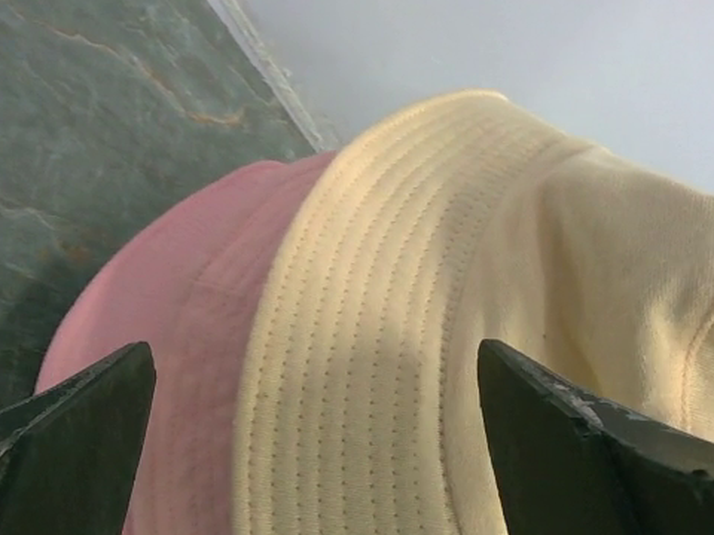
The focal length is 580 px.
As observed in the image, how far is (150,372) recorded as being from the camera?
0.472 ft

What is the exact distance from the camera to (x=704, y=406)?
5.72 inches

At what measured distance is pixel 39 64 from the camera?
31.0cm

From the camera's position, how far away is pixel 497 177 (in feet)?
0.669

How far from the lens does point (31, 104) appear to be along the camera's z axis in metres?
0.301

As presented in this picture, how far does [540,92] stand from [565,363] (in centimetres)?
41.9

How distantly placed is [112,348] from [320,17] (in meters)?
0.375

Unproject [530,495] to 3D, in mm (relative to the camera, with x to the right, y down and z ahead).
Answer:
(33, 44, 113)

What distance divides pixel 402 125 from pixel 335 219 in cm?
5.8

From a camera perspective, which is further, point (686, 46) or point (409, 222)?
point (686, 46)

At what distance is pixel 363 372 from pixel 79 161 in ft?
0.797

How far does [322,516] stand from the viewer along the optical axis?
0.486 ft

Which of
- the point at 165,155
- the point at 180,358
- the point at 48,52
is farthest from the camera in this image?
the point at 165,155

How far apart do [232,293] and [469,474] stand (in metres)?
0.095

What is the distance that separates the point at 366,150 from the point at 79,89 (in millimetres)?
215

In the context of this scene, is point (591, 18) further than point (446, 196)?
Yes

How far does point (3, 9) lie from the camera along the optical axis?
0.972 ft

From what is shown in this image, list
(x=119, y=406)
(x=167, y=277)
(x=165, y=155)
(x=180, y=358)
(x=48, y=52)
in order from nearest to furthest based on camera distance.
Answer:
(x=119, y=406), (x=180, y=358), (x=167, y=277), (x=48, y=52), (x=165, y=155)

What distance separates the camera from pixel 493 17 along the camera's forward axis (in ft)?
1.557

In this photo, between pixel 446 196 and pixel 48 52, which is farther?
pixel 48 52

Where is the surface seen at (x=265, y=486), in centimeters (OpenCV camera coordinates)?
(-2.4, 5.7, 14.9)

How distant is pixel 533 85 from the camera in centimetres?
52.2

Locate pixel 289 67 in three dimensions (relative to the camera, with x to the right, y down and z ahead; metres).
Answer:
(-0.062, -0.182, 0.526)
